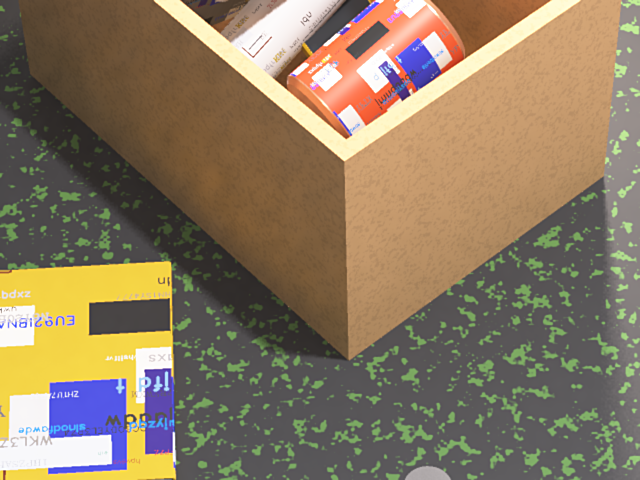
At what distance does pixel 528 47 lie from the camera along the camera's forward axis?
1.74m

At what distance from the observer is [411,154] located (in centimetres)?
171.8

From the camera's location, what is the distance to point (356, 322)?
1807mm

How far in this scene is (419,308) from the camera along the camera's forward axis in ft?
6.11

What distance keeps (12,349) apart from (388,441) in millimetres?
281

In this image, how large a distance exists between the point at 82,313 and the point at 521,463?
33.9 centimetres

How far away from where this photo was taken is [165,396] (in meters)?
1.81

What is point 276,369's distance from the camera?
1831 millimetres

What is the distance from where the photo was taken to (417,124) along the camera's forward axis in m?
1.70

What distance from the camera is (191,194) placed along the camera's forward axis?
6.216 feet

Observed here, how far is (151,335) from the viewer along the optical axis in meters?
1.84

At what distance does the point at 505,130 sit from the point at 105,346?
32.7cm

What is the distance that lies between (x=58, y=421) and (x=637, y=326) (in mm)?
423

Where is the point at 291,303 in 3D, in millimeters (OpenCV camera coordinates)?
(-21, 46, 1859)

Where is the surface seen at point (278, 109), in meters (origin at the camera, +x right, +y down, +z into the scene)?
(-0.028, -0.087, 1.699)

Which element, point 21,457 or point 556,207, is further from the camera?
point 556,207

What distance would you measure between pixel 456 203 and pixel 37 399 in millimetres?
328

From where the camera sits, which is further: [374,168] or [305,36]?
[305,36]

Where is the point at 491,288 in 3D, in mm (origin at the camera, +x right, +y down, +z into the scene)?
(126, 36, 1873)

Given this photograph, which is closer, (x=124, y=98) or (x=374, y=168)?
(x=374, y=168)

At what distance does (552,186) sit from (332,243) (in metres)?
0.22
